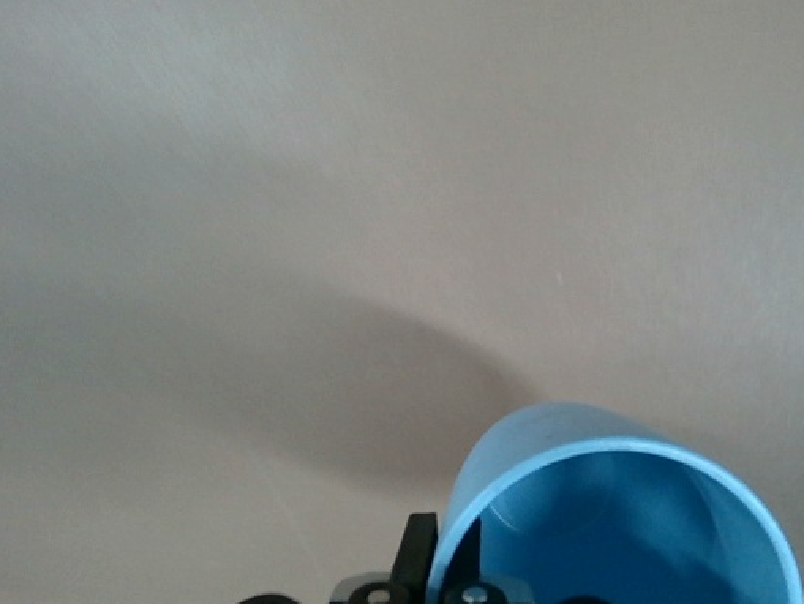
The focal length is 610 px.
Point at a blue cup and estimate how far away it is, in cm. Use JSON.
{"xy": [634, 566], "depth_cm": 19.4}
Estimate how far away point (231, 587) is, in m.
0.274
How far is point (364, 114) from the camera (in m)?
0.240
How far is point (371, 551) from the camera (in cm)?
27.1
